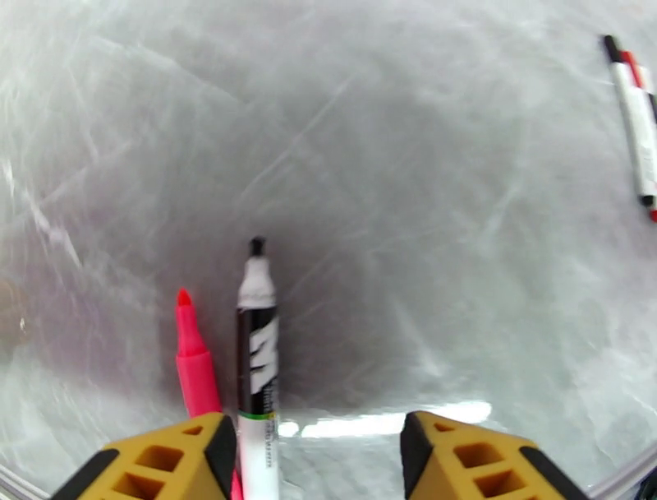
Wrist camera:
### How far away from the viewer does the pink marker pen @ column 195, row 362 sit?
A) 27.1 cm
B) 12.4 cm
B

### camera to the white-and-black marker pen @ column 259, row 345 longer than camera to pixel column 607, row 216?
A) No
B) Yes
A

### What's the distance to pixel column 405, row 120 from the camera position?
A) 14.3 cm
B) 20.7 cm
A

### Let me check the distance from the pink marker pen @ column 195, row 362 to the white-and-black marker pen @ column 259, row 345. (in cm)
2.7 cm

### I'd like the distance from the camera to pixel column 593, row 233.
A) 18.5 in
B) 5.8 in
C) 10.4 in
B

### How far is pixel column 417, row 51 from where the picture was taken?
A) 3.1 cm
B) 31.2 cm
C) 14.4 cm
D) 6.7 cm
C

